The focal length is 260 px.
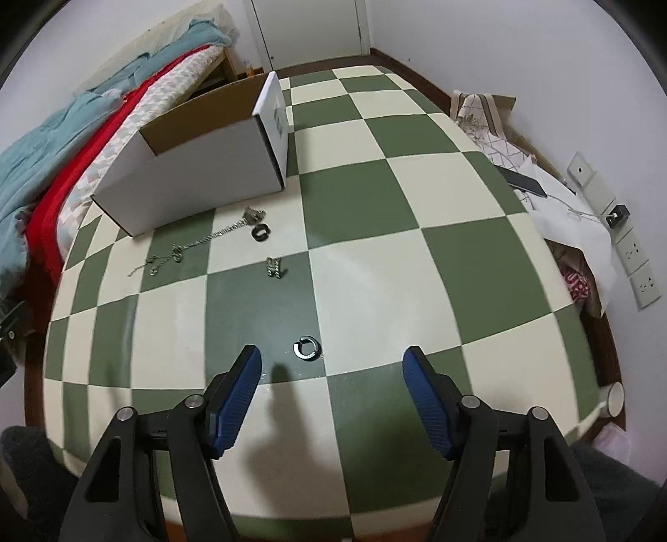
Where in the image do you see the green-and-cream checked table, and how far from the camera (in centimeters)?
[417, 234], 16.3 centimeters

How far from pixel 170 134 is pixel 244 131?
0.574 feet

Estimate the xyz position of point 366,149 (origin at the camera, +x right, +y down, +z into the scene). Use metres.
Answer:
(0.032, -0.122, 0.211)

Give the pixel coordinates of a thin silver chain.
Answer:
(222, 231)

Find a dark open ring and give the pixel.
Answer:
(307,348)

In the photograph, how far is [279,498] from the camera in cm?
10.2

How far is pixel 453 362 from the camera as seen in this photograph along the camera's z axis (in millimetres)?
125

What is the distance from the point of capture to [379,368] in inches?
5.11

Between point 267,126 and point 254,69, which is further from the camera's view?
point 254,69

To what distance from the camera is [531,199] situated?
1.473 feet

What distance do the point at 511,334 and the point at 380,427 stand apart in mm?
94

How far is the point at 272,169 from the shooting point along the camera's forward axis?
0.18 m

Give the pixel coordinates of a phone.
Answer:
[523,180]

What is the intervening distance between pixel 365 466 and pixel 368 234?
0.14 metres

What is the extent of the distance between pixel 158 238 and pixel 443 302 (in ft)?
0.80

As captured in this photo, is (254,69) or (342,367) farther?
(254,69)

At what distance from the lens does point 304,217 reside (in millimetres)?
182

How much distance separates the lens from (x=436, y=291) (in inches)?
5.67

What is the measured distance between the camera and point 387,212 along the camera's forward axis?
175mm

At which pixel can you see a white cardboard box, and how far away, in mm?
(196, 179), 171 mm

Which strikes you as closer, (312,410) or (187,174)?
(312,410)

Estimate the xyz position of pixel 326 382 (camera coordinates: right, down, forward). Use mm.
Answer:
(-3, 53, 130)
